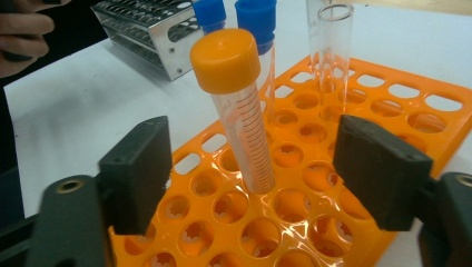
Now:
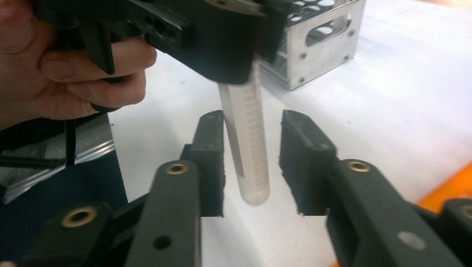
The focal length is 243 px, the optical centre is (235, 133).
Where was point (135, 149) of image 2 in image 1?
[35, 152]
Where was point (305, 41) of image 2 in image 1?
[169, 38]
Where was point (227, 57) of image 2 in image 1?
moved
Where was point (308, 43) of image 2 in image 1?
[173, 40]
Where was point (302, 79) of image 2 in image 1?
[179, 70]
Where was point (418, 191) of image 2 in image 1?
hidden
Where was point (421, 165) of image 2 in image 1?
hidden
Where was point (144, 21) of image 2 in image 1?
moved
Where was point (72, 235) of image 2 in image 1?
on the gripper
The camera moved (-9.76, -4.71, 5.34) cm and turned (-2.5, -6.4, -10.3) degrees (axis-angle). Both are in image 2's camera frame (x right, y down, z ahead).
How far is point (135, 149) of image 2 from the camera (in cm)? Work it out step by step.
Match in image 1: (35, 152)
Lens distortion: small
With the camera's turn undone = (35, 152) rotated by (2.5, 6.4, 10.3) degrees = (77, 109)
Disparity in x = 77 − 135 = -58 px
Pixels from centre = 77 − 235 = -158 px
Depth = (focal length × move right − pixels from centre × move ahead) / disparity = (243 × (-9.76) − (-158) × 5.34) / (-58) = (-2371.68 − (-843.72)) / (-58) = -1527.96 / (-58) = 26.3 cm
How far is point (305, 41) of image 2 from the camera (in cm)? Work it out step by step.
Match in image 1: (169, 38)
Lens distortion: small
With the camera's turn undone = (169, 38) rotated by (2.5, 6.4, 10.3) degrees = (215, 20)
Disparity in x = 215 − 305 = -90 px
Pixels from centre = 215 − 235 = -20 px
Depth = (focal length × move right − pixels from centre × move ahead) / disparity = (243 × (-9.76) − (-20) × 5.34) / (-90) = (-2371.68 − (-106.8)) / (-90) = -2264.88 / (-90) = 25.2 cm
